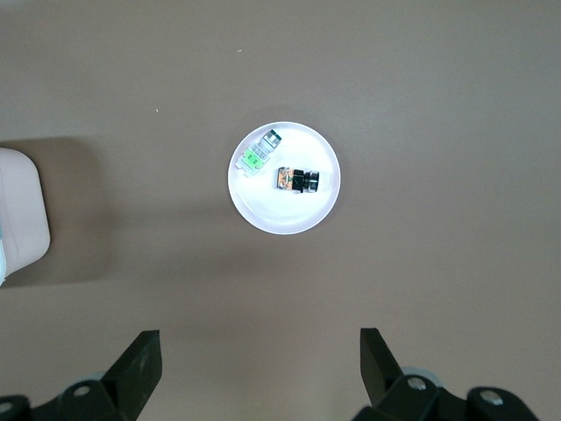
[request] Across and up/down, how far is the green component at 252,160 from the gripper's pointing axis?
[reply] 3 cm left; 10 cm up.
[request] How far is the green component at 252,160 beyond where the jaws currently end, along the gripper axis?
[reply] Around 39 cm.
